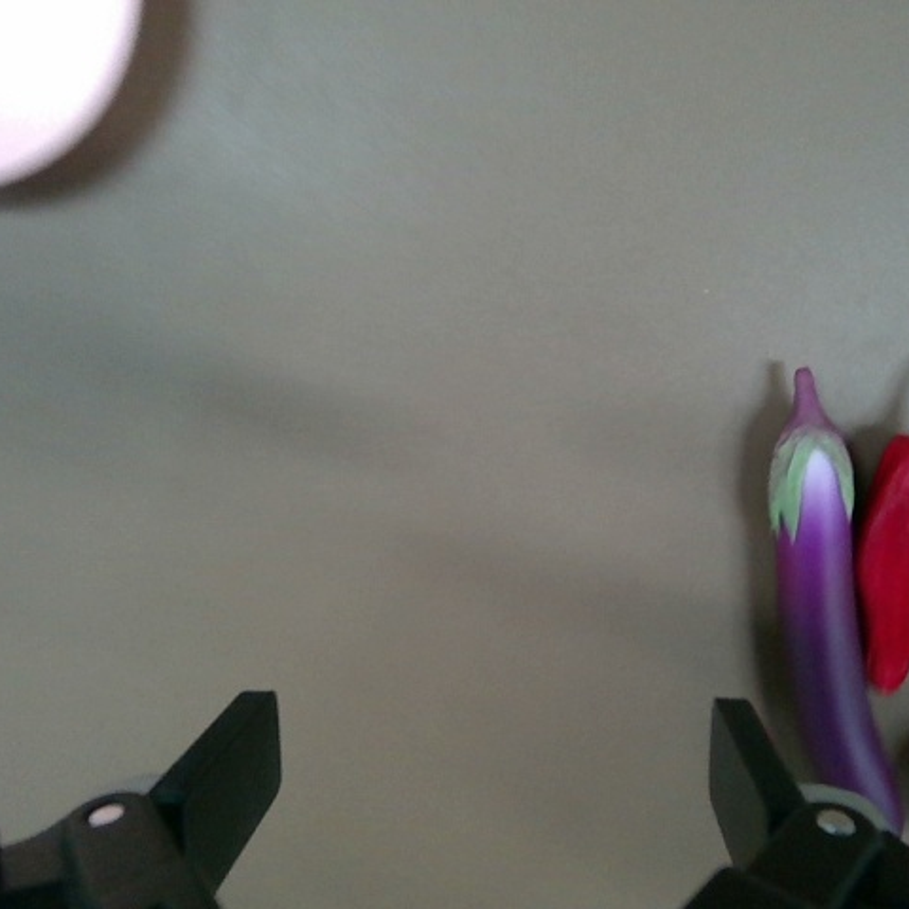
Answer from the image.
> How does the arm need to move the fingertips, in the gripper frame, to reach the pink plate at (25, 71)? Use cm.
21.1 cm to the left, 21.6 cm up, 16.7 cm forward
> Relative to the gripper, where exactly is the purple eggplant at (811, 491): left/right, above/below, ahead/behind? Use cm.
13.2 cm to the right, 3.4 cm up, 17.2 cm forward
